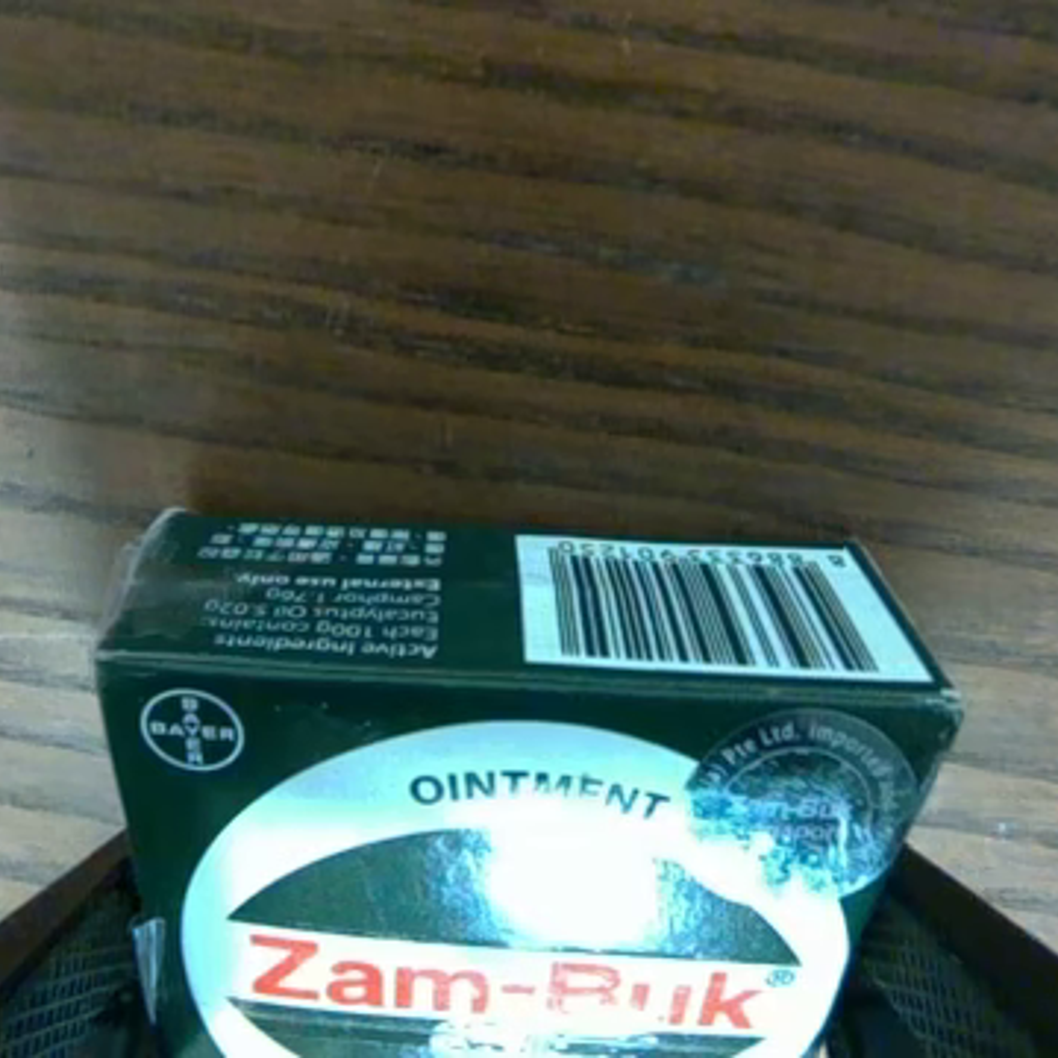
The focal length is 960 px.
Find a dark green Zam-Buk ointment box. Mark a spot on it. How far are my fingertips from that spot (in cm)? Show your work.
Where the fingertips would meet: pixel (465, 869), depth: about 9.5 cm
Dark green Zam-Buk ointment box: pixel (512, 706), depth: about 6.7 cm
Ahead = object depth - fingertip depth = 6.7 - 9.5 = -2.8 cm
Right of the fingertips: about 0.4 cm
Down from the fingertips: about -2.1 cm
Distance = sqrt(ahead^2 + right^2 + down^2) = sqrt((-2.8)^2 + 0.4^2 + (-2.1)^2) = 3.5 cm
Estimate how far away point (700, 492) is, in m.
0.089
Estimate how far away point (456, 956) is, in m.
0.077
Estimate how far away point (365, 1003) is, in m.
0.079
